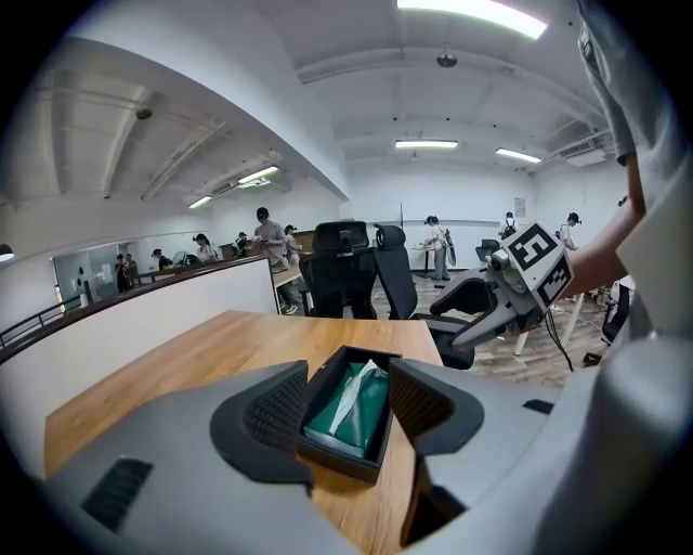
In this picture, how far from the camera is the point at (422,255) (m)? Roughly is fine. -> approximately 4.1 m
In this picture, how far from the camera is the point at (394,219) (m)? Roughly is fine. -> approximately 4.0 m
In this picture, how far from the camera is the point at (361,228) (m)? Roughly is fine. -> approximately 0.9 m
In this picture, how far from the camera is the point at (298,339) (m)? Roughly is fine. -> approximately 0.5 m
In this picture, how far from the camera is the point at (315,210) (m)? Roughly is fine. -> approximately 4.4 m
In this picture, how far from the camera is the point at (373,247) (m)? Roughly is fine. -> approximately 0.9 m
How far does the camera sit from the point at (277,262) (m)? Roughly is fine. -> approximately 2.4 m
